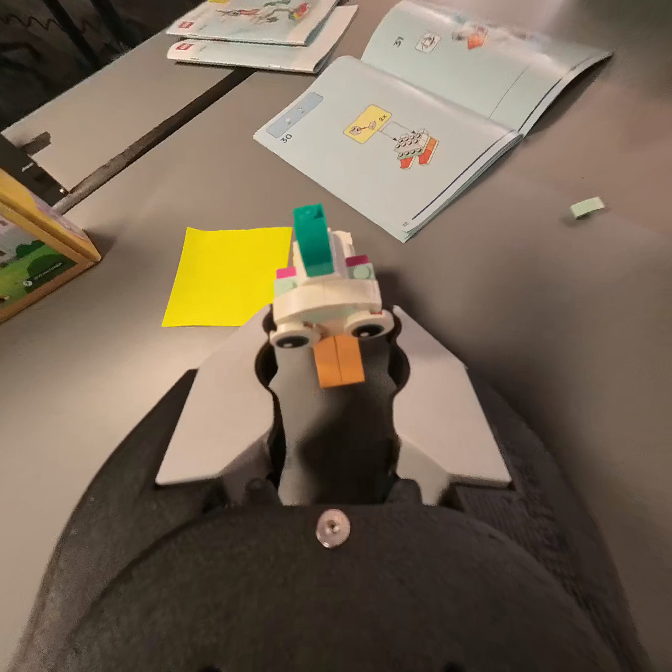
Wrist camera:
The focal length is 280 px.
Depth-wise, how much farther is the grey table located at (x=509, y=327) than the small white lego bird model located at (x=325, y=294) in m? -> Approx. 0.076 m.
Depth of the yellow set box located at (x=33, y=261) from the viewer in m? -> Approx. 0.182 m.
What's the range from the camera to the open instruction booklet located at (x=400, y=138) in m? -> Approx. 0.214 m.
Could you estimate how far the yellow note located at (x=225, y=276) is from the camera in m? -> Approx. 0.191 m.
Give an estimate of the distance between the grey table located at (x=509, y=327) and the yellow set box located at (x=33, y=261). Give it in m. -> Approx. 0.296 m.
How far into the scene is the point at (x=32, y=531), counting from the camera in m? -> Approx. 0.143 m.
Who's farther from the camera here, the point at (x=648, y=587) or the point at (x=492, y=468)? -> The point at (x=648, y=587).
